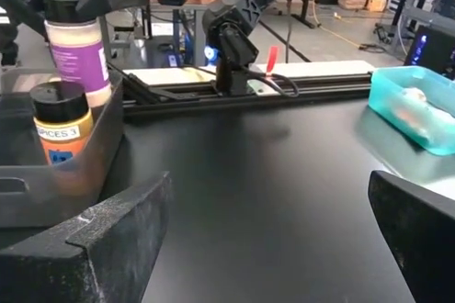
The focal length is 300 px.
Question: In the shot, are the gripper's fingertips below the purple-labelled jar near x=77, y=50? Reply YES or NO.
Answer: YES.

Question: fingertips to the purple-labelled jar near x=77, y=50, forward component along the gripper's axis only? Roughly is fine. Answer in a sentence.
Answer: Depth-wise, along the approach, the purple-labelled jar near x=77, y=50 lies in front of the fingers by 20 centimeters.

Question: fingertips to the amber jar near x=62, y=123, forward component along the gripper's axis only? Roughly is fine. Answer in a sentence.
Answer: Depth-wise, along the approach, the amber jar near x=62, y=123 lies in front of the fingers by 16 centimeters.

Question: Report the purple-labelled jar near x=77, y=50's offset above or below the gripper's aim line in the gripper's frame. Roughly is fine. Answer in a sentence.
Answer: The up/down offset of the purple-labelled jar near x=77, y=50 from the tool axis, in the end effector's frame, is 3 centimeters up.

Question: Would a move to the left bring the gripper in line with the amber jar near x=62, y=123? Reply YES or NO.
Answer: YES.

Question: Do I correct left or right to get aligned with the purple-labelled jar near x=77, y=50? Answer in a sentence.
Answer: Measured against the claw, the purple-labelled jar near x=77, y=50 lies left.

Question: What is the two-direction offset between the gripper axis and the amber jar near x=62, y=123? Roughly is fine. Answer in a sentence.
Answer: Aligning the claw with the amber jar near x=62, y=123 in the end effector's frame takes 18 centimeters left and 3 centimeters down.

